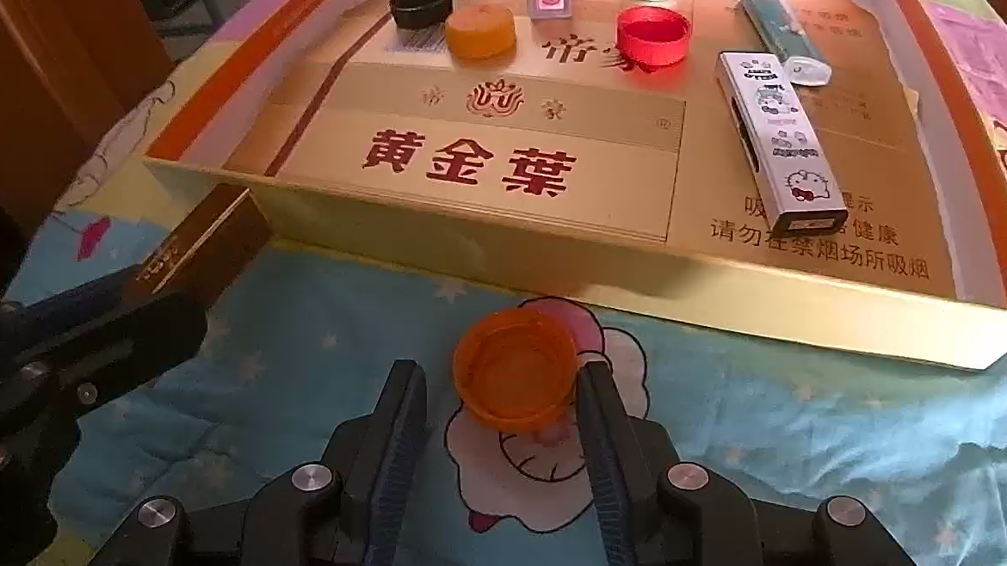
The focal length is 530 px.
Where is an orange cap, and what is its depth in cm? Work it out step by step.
Pixel: (516, 361)
Opposite edges: (515, 309), (515, 433)
Apparent size = 433 − 309 = 124 px
True size ≈ 3.0 cm
Distance = focal length × true size / apparent size = 530 × 3.0 / 124 = 12.8 cm
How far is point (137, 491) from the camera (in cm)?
12.2
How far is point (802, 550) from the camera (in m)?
0.061
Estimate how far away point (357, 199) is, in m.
0.136
